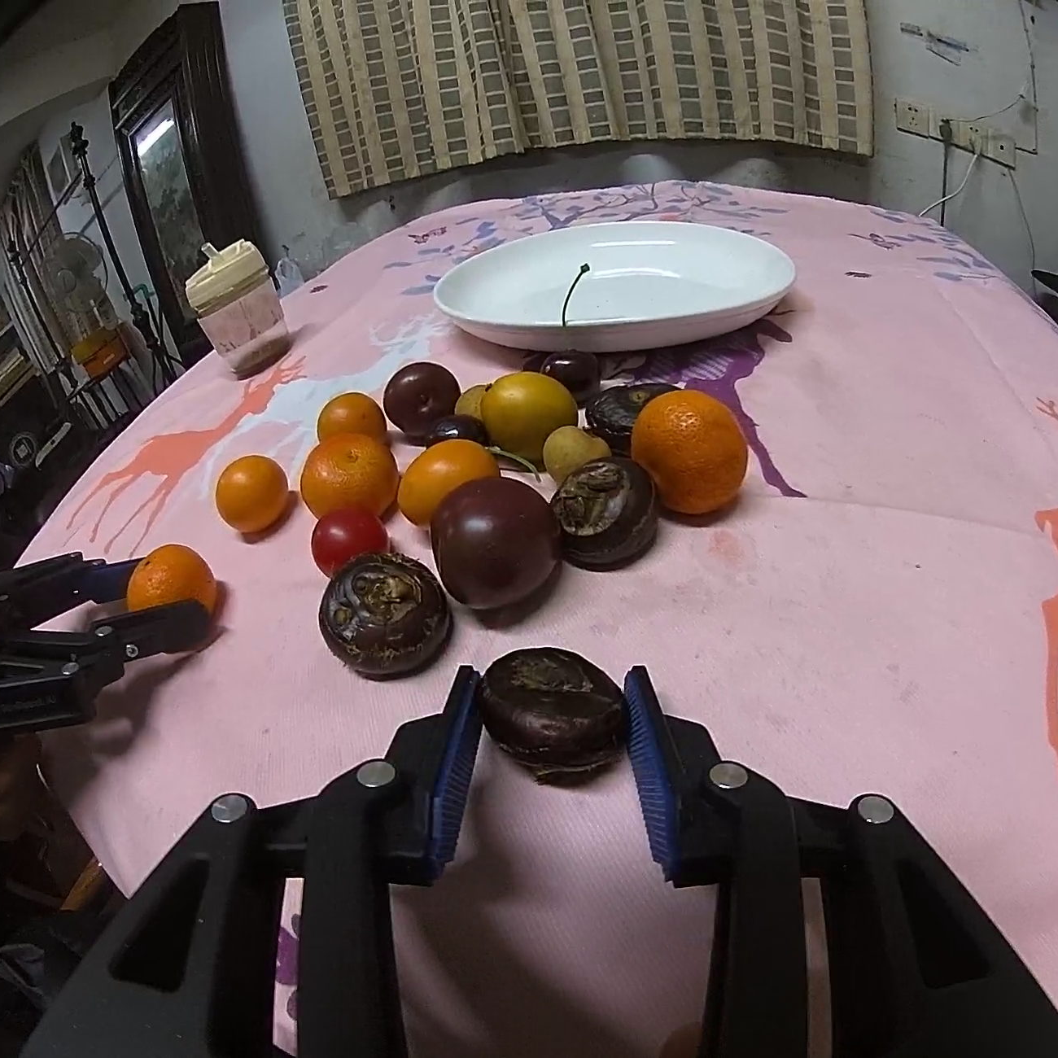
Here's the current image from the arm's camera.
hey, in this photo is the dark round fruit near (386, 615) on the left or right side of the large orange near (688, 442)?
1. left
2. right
1
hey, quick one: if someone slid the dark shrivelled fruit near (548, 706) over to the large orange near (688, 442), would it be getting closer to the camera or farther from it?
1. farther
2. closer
1
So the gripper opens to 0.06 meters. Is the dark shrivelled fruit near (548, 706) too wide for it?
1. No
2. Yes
1
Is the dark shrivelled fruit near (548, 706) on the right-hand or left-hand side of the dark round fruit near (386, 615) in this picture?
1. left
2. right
2
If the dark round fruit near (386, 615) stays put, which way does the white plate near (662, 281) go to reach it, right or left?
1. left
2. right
1
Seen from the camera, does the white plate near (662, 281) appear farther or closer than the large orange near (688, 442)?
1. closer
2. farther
2
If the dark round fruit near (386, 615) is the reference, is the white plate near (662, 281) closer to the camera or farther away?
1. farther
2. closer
1
